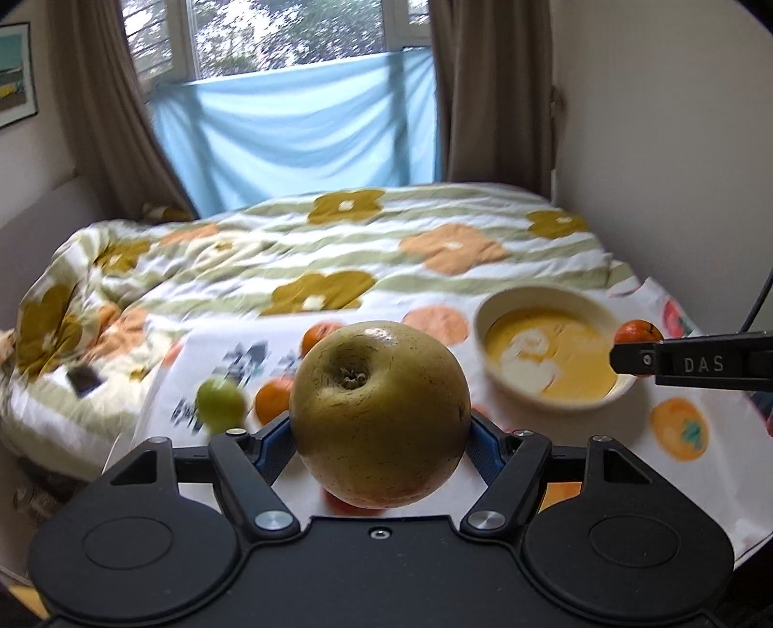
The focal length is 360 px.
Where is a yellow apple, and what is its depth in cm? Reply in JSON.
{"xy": [379, 397], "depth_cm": 10.5}
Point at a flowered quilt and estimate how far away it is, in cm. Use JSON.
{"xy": [121, 291], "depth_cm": 91.2}
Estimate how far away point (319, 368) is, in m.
0.12
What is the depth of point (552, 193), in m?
1.40
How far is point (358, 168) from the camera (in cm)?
154.9
